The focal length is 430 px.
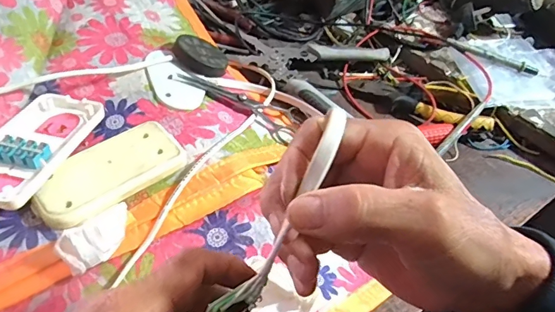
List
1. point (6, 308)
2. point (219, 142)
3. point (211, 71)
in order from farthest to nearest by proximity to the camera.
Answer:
point (211, 71)
point (219, 142)
point (6, 308)

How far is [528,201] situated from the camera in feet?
1.386

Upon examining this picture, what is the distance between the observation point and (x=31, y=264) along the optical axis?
0.294m

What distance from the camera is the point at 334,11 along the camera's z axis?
1.858 ft

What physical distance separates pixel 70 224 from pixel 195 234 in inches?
3.52

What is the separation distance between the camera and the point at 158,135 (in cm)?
36.9

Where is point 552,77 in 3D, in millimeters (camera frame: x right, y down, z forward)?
(323, -93, 511)

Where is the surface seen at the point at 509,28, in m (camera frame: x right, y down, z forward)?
(0.314, -0.172, 0.587)

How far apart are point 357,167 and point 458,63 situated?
36.4cm

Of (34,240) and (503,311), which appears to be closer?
(503,311)

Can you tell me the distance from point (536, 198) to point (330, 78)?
25.5 cm

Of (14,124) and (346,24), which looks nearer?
(14,124)

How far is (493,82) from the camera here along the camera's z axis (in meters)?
0.488

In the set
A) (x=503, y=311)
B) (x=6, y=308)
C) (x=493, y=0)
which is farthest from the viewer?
(x=493, y=0)

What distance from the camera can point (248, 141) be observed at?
410 millimetres

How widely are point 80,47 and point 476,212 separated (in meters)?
0.394

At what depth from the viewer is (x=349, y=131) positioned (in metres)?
0.216

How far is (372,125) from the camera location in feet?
0.712

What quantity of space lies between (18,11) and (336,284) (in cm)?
37.0

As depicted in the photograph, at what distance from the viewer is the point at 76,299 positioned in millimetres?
294

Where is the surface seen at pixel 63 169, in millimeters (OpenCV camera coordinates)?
(-166, 11, 338)

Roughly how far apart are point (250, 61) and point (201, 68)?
7.7 centimetres

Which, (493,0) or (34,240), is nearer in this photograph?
(34,240)
